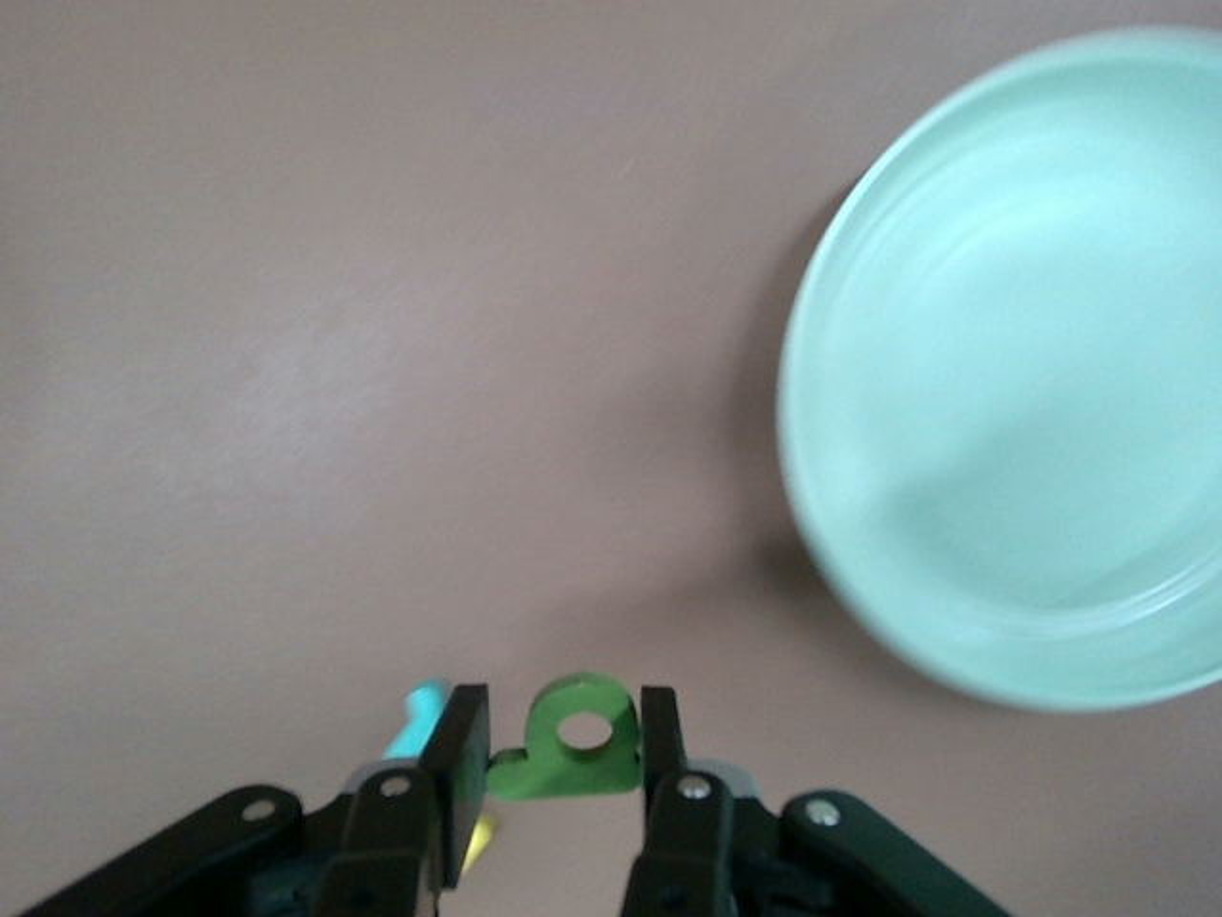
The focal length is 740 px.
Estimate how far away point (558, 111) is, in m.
0.236
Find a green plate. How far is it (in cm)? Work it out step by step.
Position in the image: (1012, 365)
Endpoints: (999, 67), (999, 700)
Size in pixels = 700 − 67 = 633 px
Real size ≈ 19.2 cm
Depth = focal length × real size ÷ size in pixels = 740 × 19.2 ÷ 633 = 22.4 cm
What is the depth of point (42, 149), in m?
0.238
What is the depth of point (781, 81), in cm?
23.4
